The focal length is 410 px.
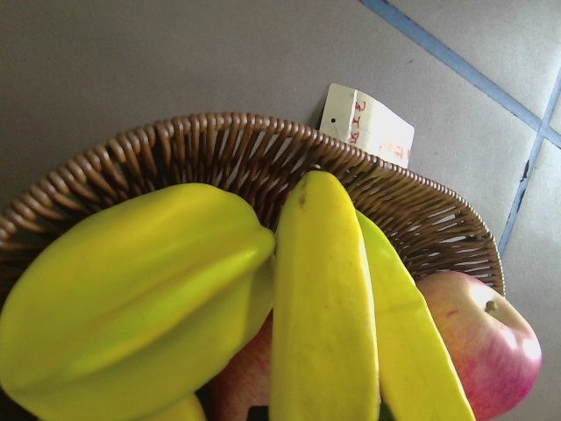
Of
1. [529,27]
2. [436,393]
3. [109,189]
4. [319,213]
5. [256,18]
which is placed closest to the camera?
[319,213]

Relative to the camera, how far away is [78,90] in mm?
166

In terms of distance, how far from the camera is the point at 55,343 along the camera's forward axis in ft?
0.401

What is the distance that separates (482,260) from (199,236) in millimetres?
195

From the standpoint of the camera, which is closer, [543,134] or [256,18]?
[256,18]

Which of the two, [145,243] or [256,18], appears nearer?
[145,243]

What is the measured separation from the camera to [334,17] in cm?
21.7

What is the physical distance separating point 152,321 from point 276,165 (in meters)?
0.089

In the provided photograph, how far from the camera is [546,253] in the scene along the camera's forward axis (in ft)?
1.200

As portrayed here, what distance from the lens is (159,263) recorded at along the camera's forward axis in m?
0.136

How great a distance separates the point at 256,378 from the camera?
0.167 meters

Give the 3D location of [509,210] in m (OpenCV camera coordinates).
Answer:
(0.184, 0.001, 0.326)

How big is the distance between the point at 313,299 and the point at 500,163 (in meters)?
0.258

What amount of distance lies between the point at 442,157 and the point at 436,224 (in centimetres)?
5.7

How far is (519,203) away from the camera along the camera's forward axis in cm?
33.2

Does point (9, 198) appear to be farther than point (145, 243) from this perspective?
Yes

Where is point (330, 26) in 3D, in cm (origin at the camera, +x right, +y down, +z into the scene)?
(2.6, -9.8, 21.7)

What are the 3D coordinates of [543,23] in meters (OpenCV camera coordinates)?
(0.197, -0.140, 0.304)

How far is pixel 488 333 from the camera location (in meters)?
0.204

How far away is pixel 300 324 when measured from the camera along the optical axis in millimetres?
114

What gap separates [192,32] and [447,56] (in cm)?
16.8

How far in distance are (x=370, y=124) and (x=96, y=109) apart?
0.470ft

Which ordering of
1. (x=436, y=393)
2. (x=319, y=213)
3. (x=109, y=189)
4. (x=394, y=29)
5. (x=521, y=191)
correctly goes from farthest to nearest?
(x=521, y=191) > (x=394, y=29) > (x=436, y=393) > (x=109, y=189) > (x=319, y=213)
